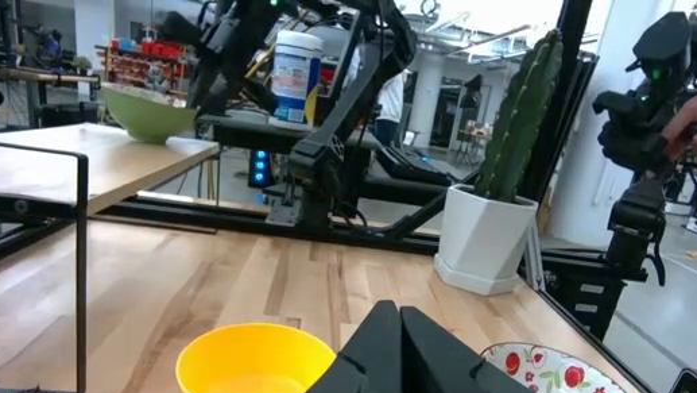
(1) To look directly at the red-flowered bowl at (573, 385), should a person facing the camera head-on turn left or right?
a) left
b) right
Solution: a
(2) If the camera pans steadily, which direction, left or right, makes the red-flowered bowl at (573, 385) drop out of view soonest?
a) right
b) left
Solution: b
